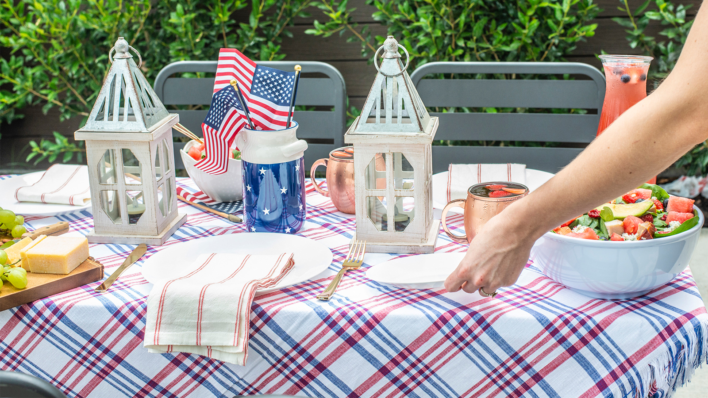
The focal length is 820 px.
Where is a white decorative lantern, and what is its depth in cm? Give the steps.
Position in the image: (393, 161)
Opposite edges: (389, 36), (397, 250)
Span in pixels = sqrt((397 - 389)^2 + (250 - 36)^2) = 214 px
Real span ≈ 34.6 cm
Distance from the camera = focal length * real span / span in pixels = 820 * 34.6 / 214 = 132.6 cm
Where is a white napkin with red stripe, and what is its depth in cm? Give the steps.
Position in the image: (212, 305)
Opposite edges: (147, 348), (291, 253)
Span in pixels = sqrt((291 - 147)^2 + (348 - 253)^2) = 173 px
Real span ≈ 24.0 cm
Distance from the camera = focal length * real span / span in pixels = 820 * 24.0 / 173 = 113.8 cm
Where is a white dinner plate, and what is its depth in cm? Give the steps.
Position in the image: (241, 245)
Opposite edges: (145, 261), (331, 252)
Span in pixels = sqrt((331 - 145)^2 + (261 - 252)^2) = 186 px
Real span ≈ 30.0 cm
Distance from the camera = focal length * real span / span in pixels = 820 * 30.0 / 186 = 132.3 cm
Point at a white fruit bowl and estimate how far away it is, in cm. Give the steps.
Position in the image: (614, 262)
Opposite edges: (534, 264), (690, 258)
Span in pixels = sqrt((690 - 534)^2 + (264 - 258)^2) = 156 px
Real span ≈ 21.4 cm
Distance from the camera = focal length * real span / span in pixels = 820 * 21.4 / 156 = 112.5 cm
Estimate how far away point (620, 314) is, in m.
1.12
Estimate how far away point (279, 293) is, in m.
1.21
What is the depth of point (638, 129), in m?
0.98
